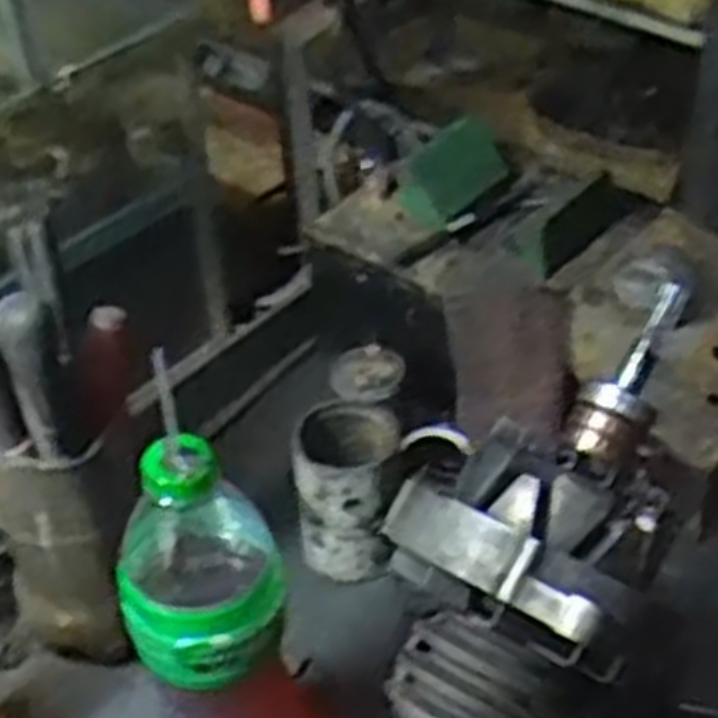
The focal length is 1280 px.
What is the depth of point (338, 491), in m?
0.815
